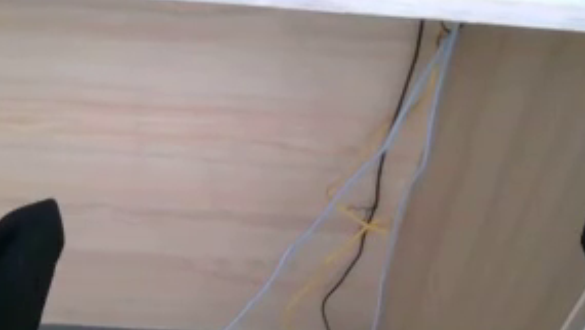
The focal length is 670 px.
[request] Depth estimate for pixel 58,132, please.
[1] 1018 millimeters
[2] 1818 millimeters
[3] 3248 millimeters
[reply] [1]
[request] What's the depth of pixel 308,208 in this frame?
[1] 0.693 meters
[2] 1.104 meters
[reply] [2]
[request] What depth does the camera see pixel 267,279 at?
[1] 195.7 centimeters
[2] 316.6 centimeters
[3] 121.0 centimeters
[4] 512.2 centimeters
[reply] [3]
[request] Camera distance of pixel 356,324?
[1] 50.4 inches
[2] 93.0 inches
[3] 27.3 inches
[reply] [1]
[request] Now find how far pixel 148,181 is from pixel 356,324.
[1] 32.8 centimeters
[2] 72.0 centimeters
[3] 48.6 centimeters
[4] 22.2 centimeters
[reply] [3]
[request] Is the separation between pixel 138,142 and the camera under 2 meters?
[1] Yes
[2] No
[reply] [1]
